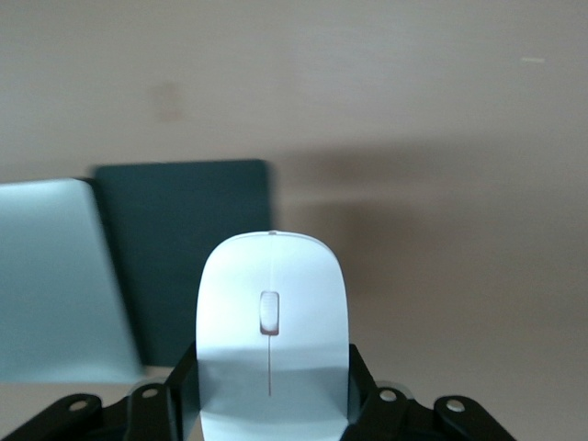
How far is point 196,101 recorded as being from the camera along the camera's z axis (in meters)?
0.275

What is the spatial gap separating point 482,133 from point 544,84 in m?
0.048

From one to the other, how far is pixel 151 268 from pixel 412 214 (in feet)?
0.772

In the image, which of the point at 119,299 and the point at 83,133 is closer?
the point at 83,133

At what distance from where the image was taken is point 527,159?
0.258 m

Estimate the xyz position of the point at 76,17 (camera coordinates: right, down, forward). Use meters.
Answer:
(-0.166, -0.156, 0.267)

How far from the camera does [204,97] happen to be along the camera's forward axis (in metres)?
0.273

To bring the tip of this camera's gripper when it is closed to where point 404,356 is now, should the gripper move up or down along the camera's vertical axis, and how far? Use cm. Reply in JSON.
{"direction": "down", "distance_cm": 5.9}

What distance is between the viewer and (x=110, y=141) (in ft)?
0.967

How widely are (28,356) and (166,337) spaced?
0.507ft

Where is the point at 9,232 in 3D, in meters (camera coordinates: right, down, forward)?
(-0.262, 0.008, 0.322)

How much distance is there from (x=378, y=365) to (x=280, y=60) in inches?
10.86

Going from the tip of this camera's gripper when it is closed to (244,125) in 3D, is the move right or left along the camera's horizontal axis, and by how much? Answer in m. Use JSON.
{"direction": "left", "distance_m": 0.030}

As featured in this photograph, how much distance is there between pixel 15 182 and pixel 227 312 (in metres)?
0.304

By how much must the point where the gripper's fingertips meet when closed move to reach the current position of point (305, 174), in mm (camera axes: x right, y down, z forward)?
(17, -102, 118)

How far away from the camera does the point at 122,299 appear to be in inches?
13.16

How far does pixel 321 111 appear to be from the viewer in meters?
0.266

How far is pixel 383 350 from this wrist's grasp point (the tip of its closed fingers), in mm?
192

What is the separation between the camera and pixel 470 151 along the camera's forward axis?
26.1 centimetres

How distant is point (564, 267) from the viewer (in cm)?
28.0

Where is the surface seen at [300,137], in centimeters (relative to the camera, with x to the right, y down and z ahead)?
(0.3, -6.7, 27.4)

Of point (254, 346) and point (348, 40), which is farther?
point (348, 40)

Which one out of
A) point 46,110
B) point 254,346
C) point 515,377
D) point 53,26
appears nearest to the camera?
point 254,346

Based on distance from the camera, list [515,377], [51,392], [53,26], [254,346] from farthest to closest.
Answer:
[51,392], [515,377], [53,26], [254,346]

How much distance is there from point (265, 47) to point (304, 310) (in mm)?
205

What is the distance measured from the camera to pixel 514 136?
0.254 metres
